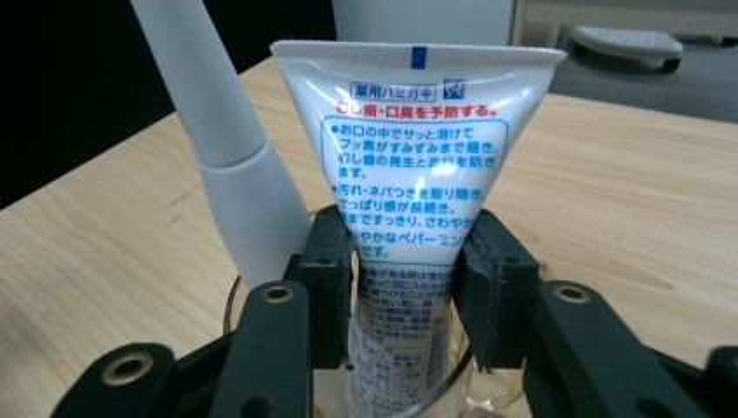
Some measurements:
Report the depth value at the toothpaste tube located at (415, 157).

3.2 in.

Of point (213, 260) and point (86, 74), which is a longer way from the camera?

Point (86, 74).

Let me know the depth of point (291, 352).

2.2 in.

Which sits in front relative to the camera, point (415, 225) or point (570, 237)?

Point (415, 225).

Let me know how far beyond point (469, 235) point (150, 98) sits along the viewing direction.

39.9 in.

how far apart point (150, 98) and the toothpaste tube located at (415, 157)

49.2 in.

